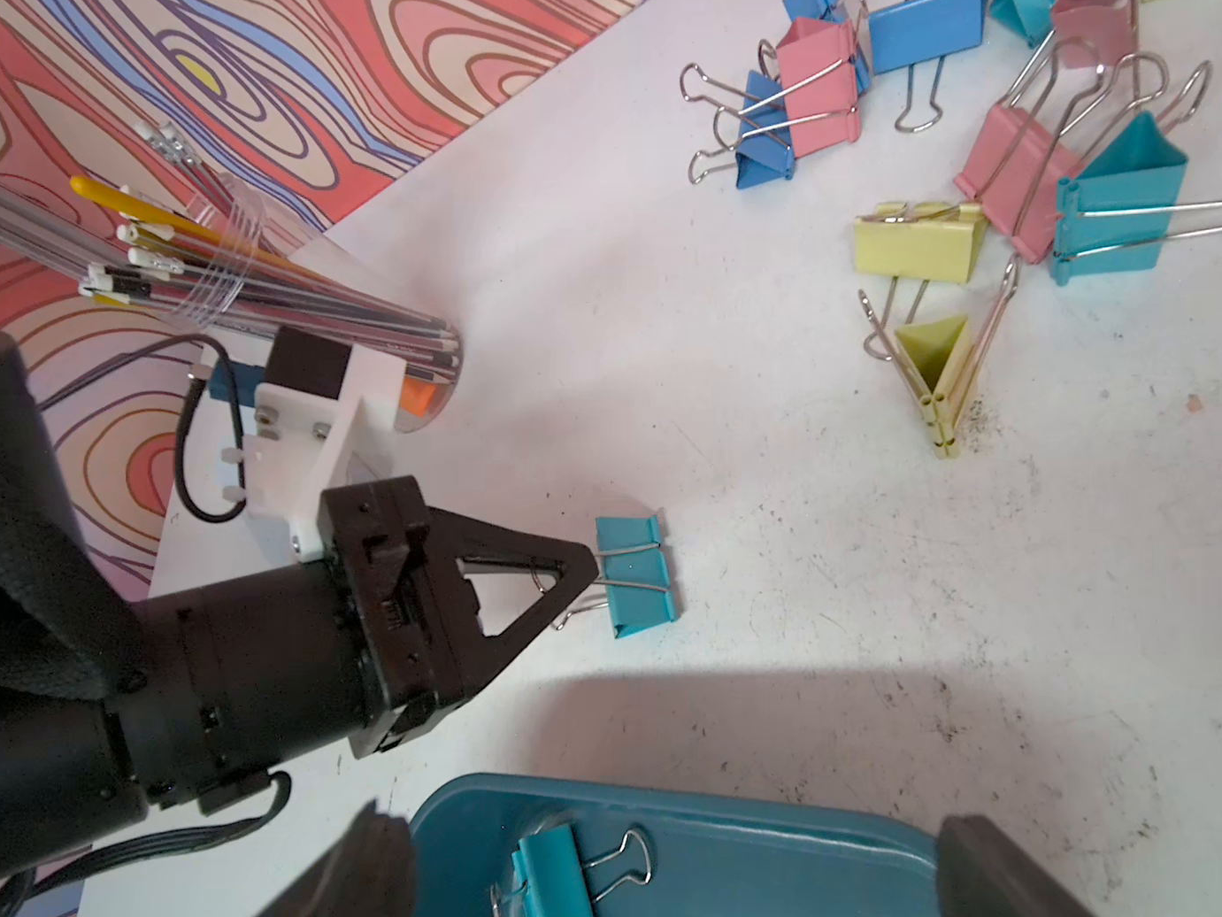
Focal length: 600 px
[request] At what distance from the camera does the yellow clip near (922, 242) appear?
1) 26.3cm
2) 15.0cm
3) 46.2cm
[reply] 1
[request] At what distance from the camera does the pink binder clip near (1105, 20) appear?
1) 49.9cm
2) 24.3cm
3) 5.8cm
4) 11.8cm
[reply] 2
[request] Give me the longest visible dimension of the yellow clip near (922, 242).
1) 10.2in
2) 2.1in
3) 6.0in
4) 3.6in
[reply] 2
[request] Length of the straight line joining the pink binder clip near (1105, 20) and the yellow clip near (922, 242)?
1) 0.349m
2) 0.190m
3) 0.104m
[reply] 3
